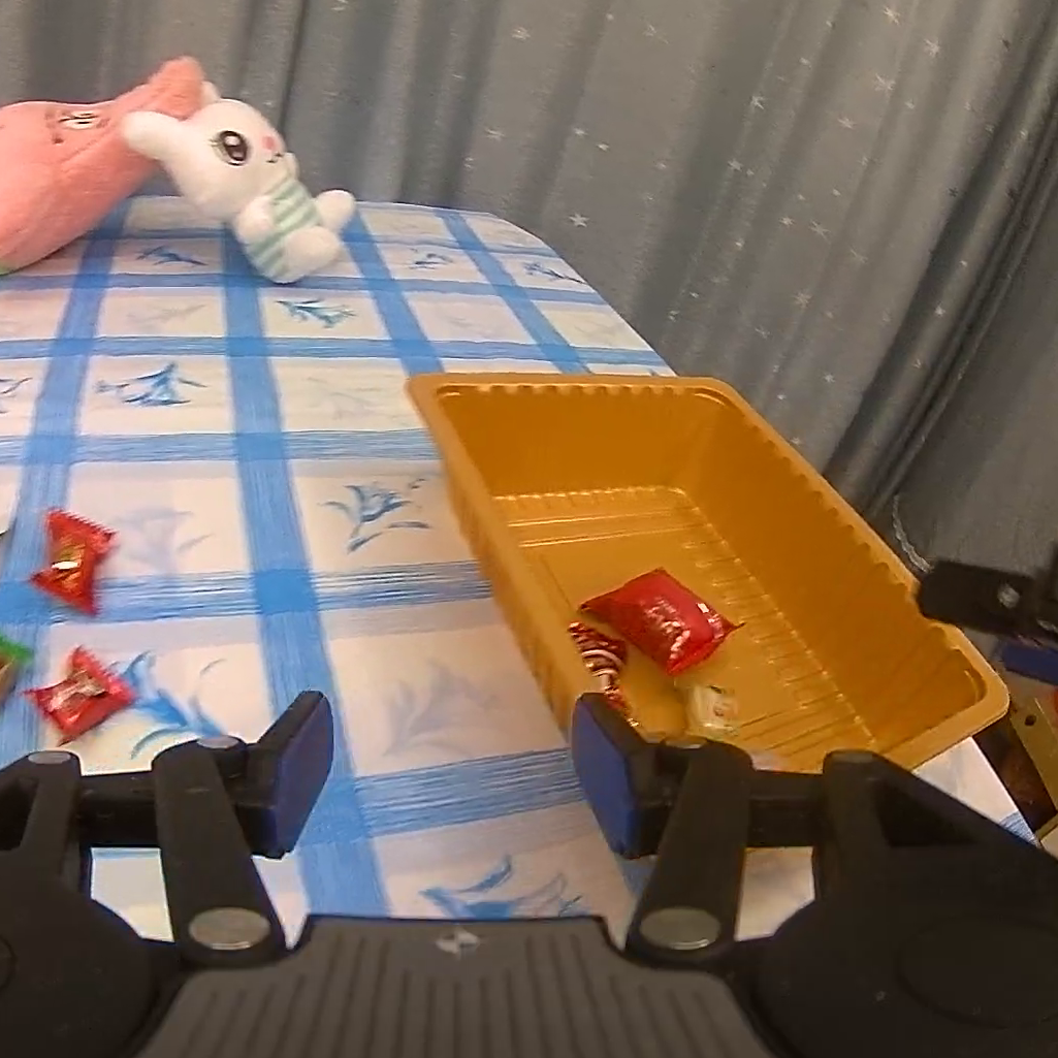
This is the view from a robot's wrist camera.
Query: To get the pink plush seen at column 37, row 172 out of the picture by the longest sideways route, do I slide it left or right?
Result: right
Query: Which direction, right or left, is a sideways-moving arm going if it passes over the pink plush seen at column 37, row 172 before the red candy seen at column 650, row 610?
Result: right
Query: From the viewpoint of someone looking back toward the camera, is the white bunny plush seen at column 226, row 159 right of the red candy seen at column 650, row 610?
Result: yes
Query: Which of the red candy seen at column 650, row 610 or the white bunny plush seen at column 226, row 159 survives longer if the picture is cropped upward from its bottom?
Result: the white bunny plush
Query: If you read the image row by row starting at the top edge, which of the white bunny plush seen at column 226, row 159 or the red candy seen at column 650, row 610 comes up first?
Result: the white bunny plush
